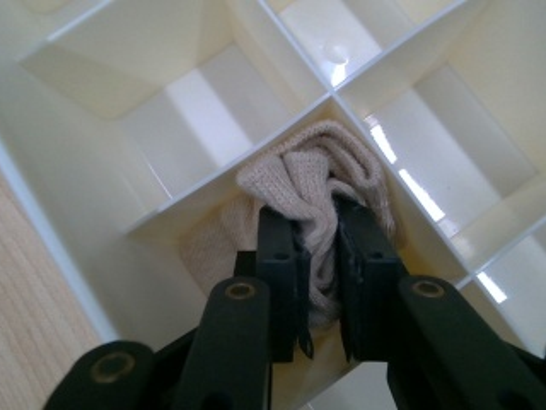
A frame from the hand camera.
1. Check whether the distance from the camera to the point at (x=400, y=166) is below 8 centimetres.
No
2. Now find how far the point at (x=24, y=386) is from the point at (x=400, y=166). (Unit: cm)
16.1
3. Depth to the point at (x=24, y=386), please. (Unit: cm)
13.6
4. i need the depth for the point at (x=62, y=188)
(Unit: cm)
7.8
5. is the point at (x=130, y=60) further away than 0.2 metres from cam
No
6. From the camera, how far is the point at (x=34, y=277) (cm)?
14.2
